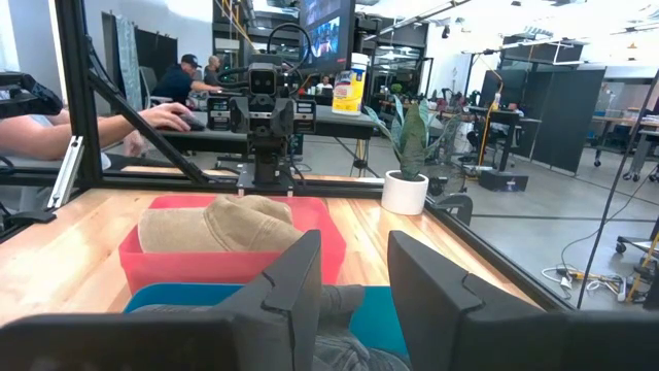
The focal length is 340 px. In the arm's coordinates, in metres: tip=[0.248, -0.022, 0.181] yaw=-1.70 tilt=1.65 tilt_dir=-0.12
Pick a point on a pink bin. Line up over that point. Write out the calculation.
Pink bin: pixel (186, 267)
Where the gripper would land: below the picture
Offset right in the picture ~ -0.146 m
Offset up in the picture ~ 0.219 m
Picture right, in the arm's axes = (cos(yaw), sin(yaw)) = (cos(-1.70), sin(-1.70)) = (-0.129, -0.992)
Picture up, in the arm's axes = (-sin(yaw), cos(yaw)) = (0.992, -0.129)
Move = offset right * picture right + offset up * picture up = -0.146 * (-0.129, -0.992) + 0.219 * (0.992, -0.129) = (0.236, 0.117) m
New position = tip + move = (0.248, -0.022) + (0.236, 0.117) = (0.484, 0.095) m
Distance to move = sqrt(0.236**2 + 0.117**2) = 0.263 m
Lined up before the move (within 0.02 m)? 0.263 >= 0.02, so no
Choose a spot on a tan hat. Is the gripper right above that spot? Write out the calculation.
Tan hat: pixel (243, 225)
Where the gripper would land: below the picture
Offset right in the picture ~ -0.091 m
Offset up in the picture ~ 0.237 m
Picture right, in the arm's axes = (cos(yaw), sin(yaw)) = (cos(-1.70), sin(-1.70)) = (-0.129, -0.992)
Picture up, in the arm's axes = (-sin(yaw), cos(yaw)) = (0.992, -0.129)
Move = offset right * picture right + offset up * picture up = -0.091 * (-0.129, -0.992) + 0.237 * (0.992, -0.129) = (0.247, 0.060) m
New position = tip + move = (0.248, -0.022) + (0.247, 0.060) = (0.495, 0.038) m
Distance to move = sqrt(0.247**2 + 0.060**2) = 0.254 m
Lined up (within 0.02 m)? 0.254 >= 0.02, so no
